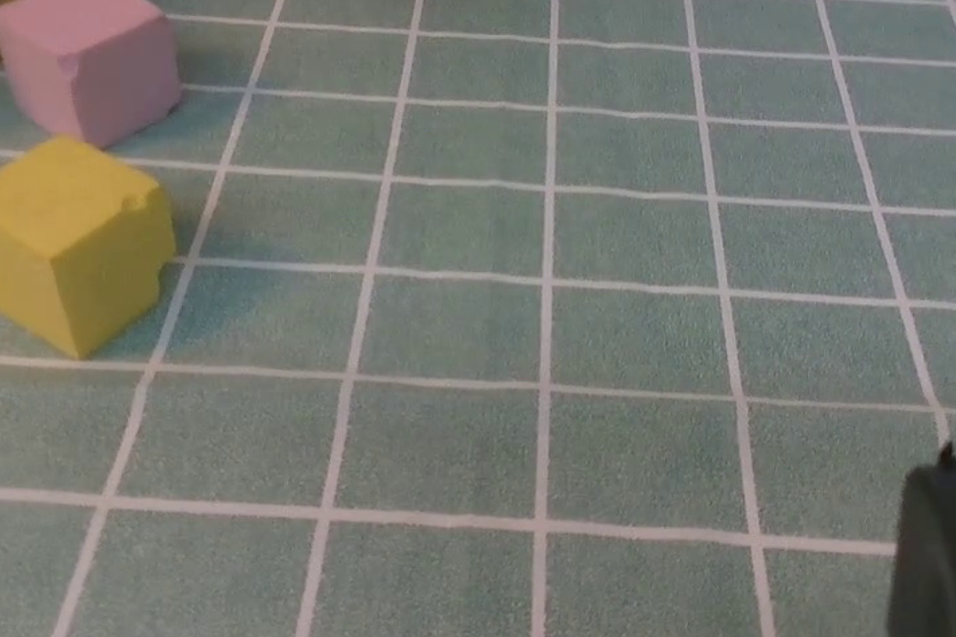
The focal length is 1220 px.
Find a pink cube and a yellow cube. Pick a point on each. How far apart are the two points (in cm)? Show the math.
Pink cube: pixel (84, 32), depth ≈ 35.0 cm
Yellow cube: pixel (65, 230), depth ≈ 28.8 cm
Difference in the image plane ≈ 6.1 cm
Depth difference = 35.0 - 28.8 = 6.2 cm
Total distance = √(difference in the image plane² + depth difference²) = √(6.1² + 6.2²) = 8.7 cm
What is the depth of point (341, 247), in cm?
34.1
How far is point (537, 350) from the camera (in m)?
0.315
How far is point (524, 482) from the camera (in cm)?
28.4
